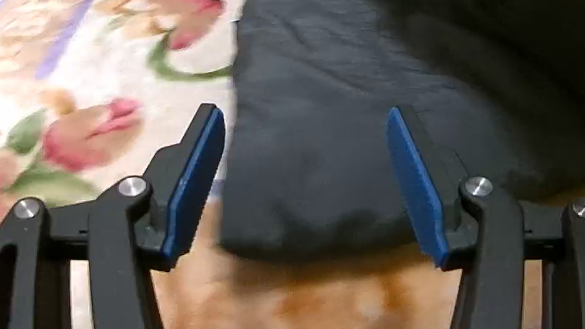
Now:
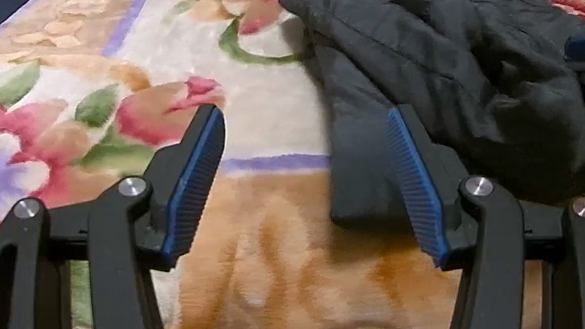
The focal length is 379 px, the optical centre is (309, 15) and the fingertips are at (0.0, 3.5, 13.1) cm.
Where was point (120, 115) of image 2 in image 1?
[46, 141]
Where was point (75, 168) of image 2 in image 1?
[5, 195]
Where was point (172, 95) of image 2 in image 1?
[95, 118]
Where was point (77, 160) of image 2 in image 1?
[7, 188]
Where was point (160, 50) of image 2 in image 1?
[89, 72]
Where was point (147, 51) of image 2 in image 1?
[77, 73]
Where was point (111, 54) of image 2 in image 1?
[44, 77]
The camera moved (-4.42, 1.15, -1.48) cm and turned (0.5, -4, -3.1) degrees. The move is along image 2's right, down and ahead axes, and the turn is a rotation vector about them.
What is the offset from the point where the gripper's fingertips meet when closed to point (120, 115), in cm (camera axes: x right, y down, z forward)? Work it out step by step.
Match in image 1: (46, 141)
Lens distortion: too large to triangulate
Estimated depth ≈ 24.3 cm
Right of the camera ≈ -13.7 cm
Down from the camera ≈ 7.2 cm
Offset = (right, down, depth) - fingertips = (-13.7, 7.2, 24.3) - (0.0, 3.5, 13.1) = (-13.7, 3.7, 11.2) cm
Between the fingers? no
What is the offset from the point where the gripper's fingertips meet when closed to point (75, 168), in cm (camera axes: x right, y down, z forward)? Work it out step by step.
Match in image 1: (5, 195)
Lens distortion: too large to triangulate
Estimated depth ≈ 19.3 cm
Right of the camera ≈ -14.9 cm
Down from the camera ≈ 9.7 cm
Offset = (right, down, depth) - fingertips = (-14.9, 9.7, 19.3) - (0.0, 3.5, 13.1) = (-14.9, 6.2, 6.2) cm
Between the fingers? no
